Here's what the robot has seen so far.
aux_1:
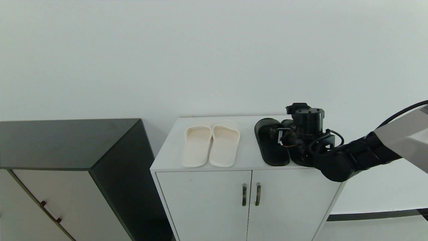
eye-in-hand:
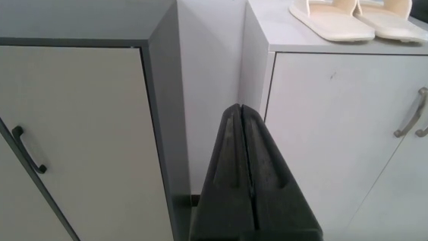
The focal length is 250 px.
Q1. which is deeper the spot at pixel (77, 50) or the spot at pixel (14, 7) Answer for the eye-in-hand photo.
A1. spot at pixel (14, 7)

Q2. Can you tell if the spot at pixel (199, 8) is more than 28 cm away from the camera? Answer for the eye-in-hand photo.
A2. Yes

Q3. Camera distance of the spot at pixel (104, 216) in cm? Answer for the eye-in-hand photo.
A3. 62.1

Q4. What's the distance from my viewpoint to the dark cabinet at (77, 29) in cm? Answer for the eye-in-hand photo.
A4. 40.5

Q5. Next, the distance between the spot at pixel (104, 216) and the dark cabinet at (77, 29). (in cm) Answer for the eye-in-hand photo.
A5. 45.1

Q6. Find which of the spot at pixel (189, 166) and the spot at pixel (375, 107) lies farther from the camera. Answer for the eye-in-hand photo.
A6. spot at pixel (189, 166)

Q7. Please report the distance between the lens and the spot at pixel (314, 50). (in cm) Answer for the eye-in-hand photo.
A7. 35.4

